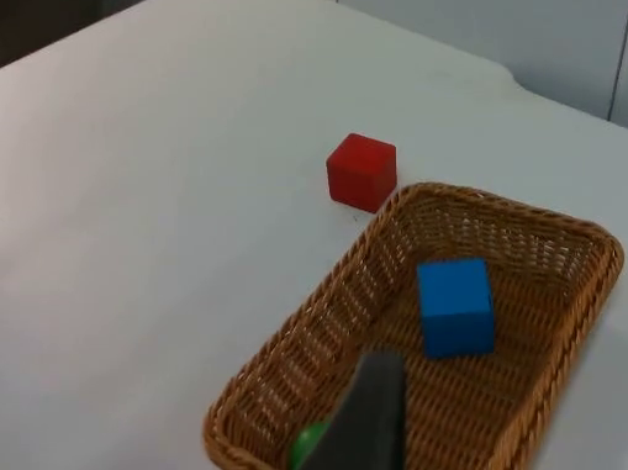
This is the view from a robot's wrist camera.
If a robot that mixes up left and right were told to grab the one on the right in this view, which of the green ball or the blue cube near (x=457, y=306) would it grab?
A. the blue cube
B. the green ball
B
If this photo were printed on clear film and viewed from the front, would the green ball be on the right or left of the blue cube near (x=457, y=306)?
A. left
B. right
A
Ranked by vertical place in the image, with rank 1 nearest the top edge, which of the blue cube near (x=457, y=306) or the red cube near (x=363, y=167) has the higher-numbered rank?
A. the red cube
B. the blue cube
B
